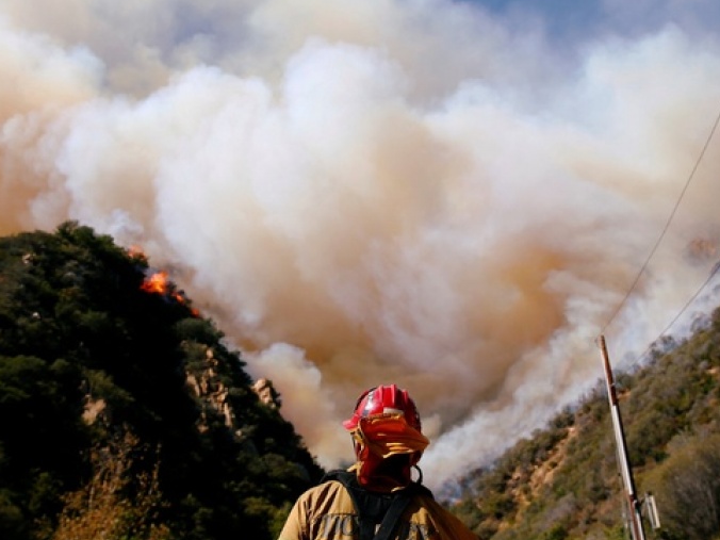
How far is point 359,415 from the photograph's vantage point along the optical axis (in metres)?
3.20

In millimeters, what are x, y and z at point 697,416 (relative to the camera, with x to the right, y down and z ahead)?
(18424, 8032, 33757)

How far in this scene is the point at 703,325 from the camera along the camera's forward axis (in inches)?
2462

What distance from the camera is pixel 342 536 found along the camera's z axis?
9.09 ft

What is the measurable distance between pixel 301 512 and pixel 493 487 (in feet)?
229

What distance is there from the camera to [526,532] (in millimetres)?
39596

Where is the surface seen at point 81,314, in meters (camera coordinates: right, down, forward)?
(-17.98, 2.89, 40.37)

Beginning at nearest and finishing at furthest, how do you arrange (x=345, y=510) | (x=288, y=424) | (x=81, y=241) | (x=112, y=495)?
(x=345, y=510), (x=112, y=495), (x=81, y=241), (x=288, y=424)

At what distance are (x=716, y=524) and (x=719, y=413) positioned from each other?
1340 centimetres

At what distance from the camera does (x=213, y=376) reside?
52.0 m

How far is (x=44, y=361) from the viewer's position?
32.4 meters

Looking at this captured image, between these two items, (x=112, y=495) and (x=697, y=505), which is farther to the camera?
(x=697, y=505)

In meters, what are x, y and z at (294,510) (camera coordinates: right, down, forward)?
(-0.31, 1.12, 2.91)

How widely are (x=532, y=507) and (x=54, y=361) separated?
1393 inches

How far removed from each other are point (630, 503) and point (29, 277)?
3732 centimetres

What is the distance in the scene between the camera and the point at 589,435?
5654 cm

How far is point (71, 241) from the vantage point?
2090 inches

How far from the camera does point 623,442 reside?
49.4 ft

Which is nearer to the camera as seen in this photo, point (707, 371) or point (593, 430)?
point (707, 371)

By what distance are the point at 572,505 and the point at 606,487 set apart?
7.58ft

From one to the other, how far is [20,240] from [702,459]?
1791 inches

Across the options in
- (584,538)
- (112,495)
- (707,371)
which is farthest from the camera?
(707,371)

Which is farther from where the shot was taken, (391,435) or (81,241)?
(81,241)
